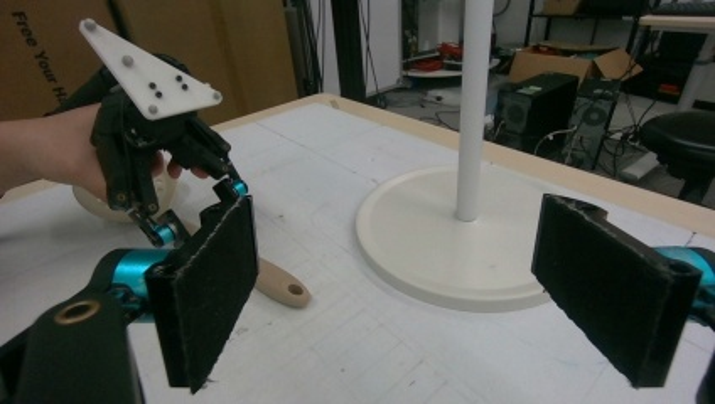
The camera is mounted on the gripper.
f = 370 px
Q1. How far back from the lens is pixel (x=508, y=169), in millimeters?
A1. around 454 millimeters

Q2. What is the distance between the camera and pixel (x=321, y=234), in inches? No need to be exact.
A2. around 14 inches

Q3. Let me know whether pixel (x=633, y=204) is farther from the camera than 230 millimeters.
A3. yes

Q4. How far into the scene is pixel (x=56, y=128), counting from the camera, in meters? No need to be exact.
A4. around 0.28 meters

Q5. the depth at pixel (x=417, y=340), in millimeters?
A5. around 244 millimeters

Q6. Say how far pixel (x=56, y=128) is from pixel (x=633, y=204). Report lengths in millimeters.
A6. around 522 millimeters

